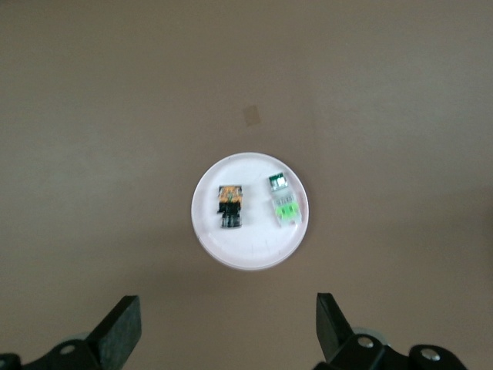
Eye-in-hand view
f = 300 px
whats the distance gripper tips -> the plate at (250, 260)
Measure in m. 0.330
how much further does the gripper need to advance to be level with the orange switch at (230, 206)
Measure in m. 0.301
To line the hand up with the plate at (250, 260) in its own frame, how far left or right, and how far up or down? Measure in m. right by 0.013, down by 0.085
